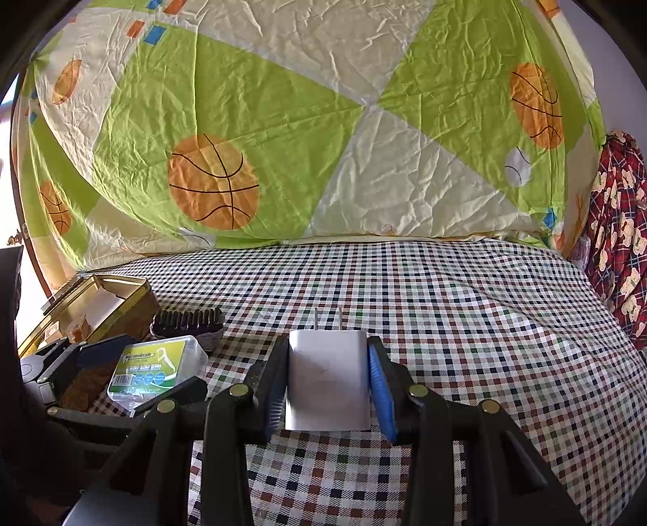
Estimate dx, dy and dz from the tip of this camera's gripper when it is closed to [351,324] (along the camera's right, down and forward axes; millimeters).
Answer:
(22, 7, 106)

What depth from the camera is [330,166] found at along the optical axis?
0.312 metres

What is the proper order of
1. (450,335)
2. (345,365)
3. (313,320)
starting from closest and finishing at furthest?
(345,365), (450,335), (313,320)

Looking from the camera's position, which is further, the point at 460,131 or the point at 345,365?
the point at 460,131

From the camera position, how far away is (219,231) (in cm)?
36.9

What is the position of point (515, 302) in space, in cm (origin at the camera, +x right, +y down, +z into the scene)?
(22.3, 2.9, 22.9)

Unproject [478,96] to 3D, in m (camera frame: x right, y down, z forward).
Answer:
(0.221, -0.265, 0.236)

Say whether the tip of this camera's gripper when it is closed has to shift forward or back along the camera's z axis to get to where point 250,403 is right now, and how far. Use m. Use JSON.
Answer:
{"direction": "back", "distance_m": 0.058}

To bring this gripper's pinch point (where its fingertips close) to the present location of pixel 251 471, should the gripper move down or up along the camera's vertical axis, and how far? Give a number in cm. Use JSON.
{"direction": "down", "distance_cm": 8.7}

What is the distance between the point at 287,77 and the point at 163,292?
35.2cm

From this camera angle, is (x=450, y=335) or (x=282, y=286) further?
(x=282, y=286)

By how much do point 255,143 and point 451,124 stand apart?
0.904 feet

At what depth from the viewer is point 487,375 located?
162mm

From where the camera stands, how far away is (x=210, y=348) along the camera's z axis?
205 mm

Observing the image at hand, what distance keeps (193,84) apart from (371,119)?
264mm

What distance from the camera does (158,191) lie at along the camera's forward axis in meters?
0.323

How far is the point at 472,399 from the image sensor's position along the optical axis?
0.484ft

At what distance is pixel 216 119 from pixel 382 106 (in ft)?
0.749

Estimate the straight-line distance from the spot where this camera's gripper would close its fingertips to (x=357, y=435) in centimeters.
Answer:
7.1

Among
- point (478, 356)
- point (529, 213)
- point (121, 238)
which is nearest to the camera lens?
point (478, 356)

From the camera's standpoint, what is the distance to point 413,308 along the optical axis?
0.246m

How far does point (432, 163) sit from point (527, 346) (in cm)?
26.4

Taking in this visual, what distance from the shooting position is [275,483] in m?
0.112

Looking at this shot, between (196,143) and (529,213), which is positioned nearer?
(196,143)

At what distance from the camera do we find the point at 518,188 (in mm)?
298

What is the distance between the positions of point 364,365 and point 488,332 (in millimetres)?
173

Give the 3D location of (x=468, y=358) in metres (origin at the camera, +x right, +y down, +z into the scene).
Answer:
(0.122, 0.069, 0.181)
